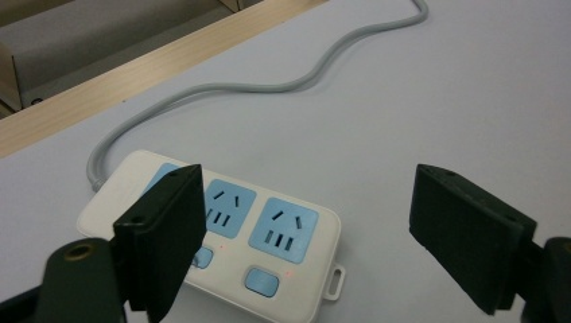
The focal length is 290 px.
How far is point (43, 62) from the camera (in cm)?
165.8
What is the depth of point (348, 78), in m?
0.289
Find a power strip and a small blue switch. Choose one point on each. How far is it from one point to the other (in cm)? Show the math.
Power strip: at (264, 265), depth ~ 16.5 cm
Small blue switch: at (263, 283), depth ~ 16.0 cm
Gap in the image plane ~ 0.8 cm
Depth gap = 16.5 - 16.0 = 0.5 cm
Total distance = sqrt(gap in the image plane**2 + depth gap**2) = sqrt(0.8**2 + 0.5**2) = 0.9 cm
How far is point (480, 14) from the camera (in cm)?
33.4
